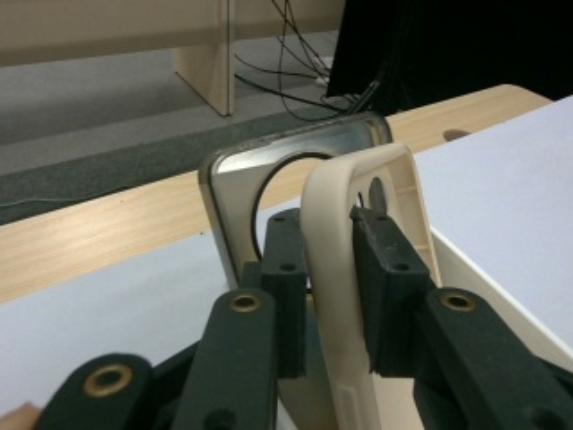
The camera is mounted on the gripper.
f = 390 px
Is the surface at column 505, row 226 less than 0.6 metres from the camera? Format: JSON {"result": true}
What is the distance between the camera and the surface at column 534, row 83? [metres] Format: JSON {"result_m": 1.070}
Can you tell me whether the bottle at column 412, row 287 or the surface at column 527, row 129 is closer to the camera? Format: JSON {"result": null}
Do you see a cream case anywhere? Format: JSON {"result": true}
